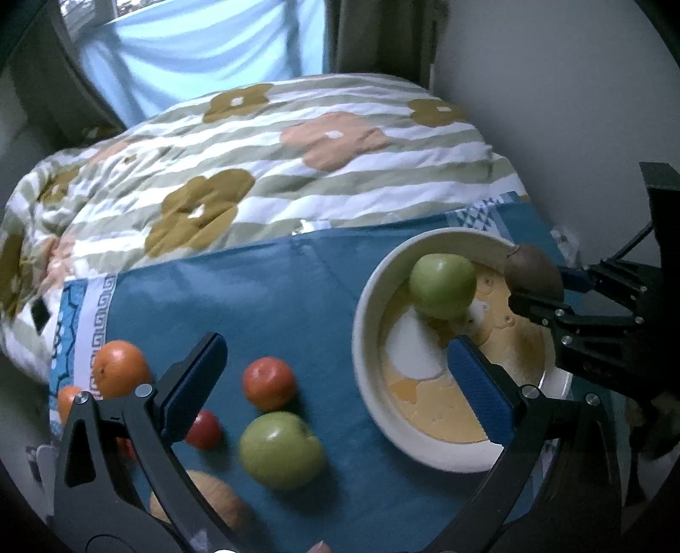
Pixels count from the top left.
Between the spot at x=457, y=64 and the spot at x=440, y=362, the one that lies farther from the camera is the spot at x=457, y=64.
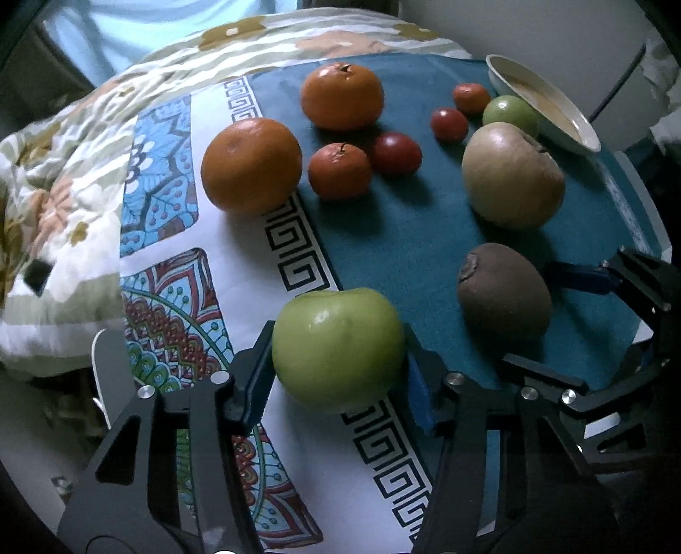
Between the spot at x=344, y=391 and the spot at x=469, y=336, the one that lies farther from the camera is the spot at x=469, y=336.
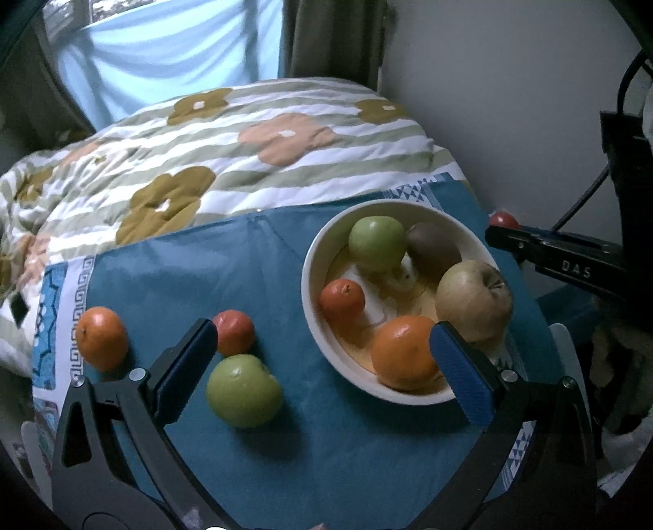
Between the spot at x=226, y=291 and the spot at x=206, y=150, the one that lies farther from the camera is the spot at x=206, y=150.
